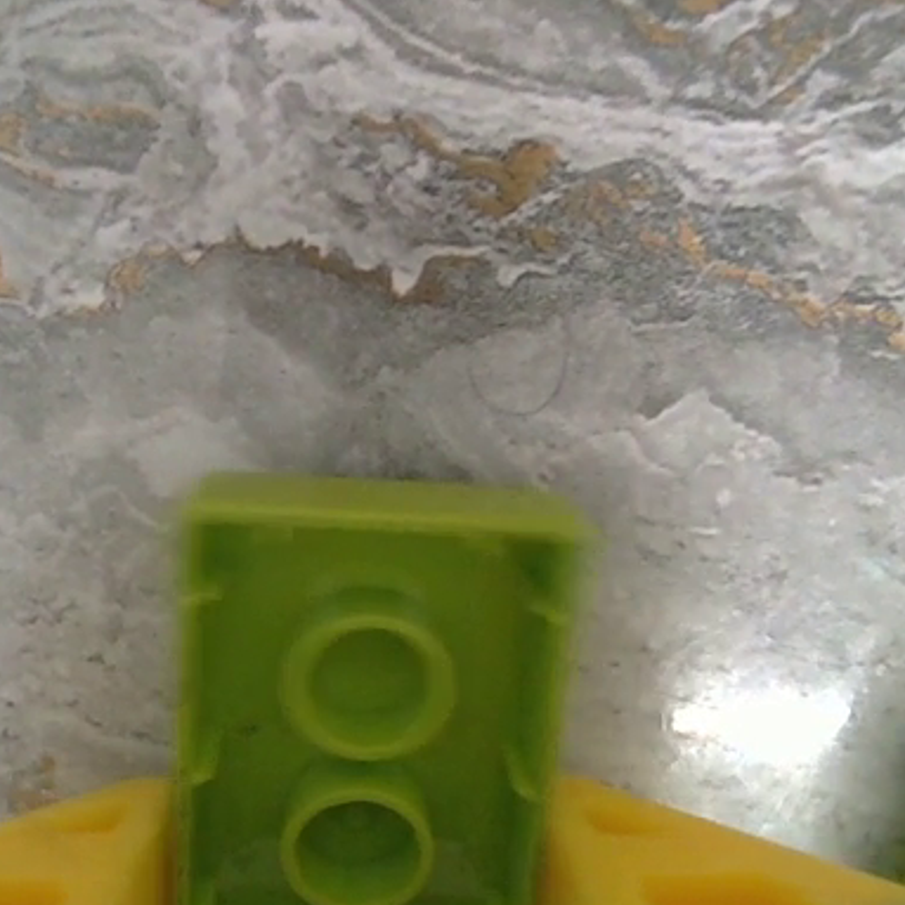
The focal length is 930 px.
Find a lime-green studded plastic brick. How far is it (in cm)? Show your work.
Pixel: (379, 624)
Opposite edges: (180, 757), (550, 769)
Size in pixels = √((550 - 180)² + (769 - 757)²) = 370 px
Actual size ≈ 3.1 cm
Distance = focal length · actual size / size in pixels = 930 · 3.1 / 370 = 7.8 cm
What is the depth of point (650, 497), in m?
0.084
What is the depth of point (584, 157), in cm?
7.6
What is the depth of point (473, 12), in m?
0.073
